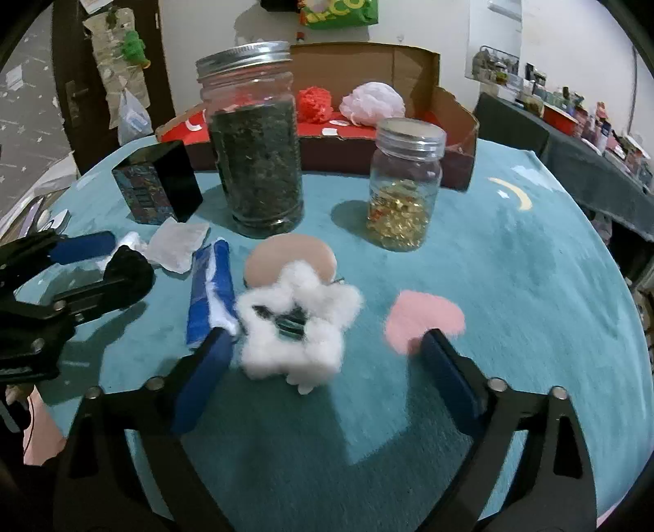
1. I need to know which is nearer the camera, the surface at (151, 181) or the surface at (453, 338).
Of the surface at (151, 181) and the surface at (453, 338), the lower depth value goes to the surface at (453, 338).
2. From this vantage point, how far off is the surface at (469, 333)? No need to be exact.
The distance from the camera to the surface at (469, 333) is 12 cm.
3. Determine the distance from the surface at (175, 395) to the surface at (453, 338). No need to be exact.
The Euclidean distance from the surface at (175, 395) to the surface at (453, 338) measures 13 cm.
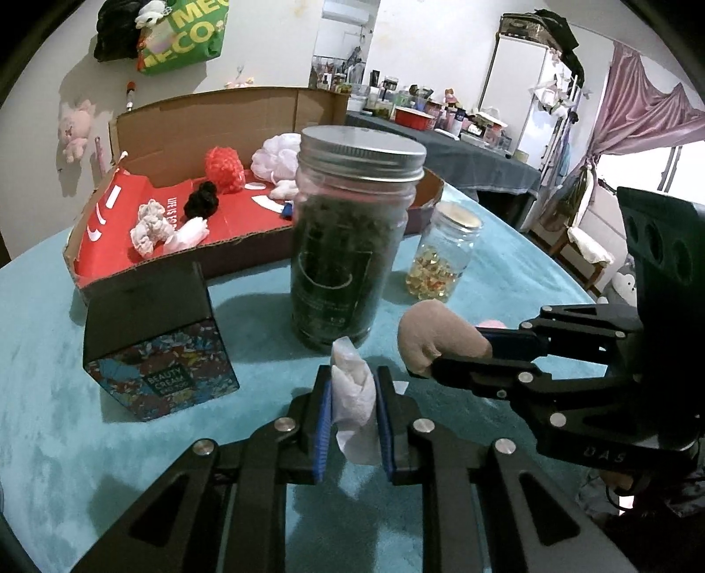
4. I need to know which is nearer the camera, the surface at (282, 453) or the surface at (391, 74).
Of the surface at (282, 453) and the surface at (391, 74), the lower depth value goes to the surface at (282, 453).
5. From this vantage point, how far off is the surface at (202, 202)? No need to be exact.
The distance from the camera to the surface at (202, 202) is 23 cm.
6. Determine the distance from the surface at (282, 453) to the surface at (288, 296). No need to be exact.
The Euclidean distance from the surface at (282, 453) to the surface at (288, 296) measures 14 cm.
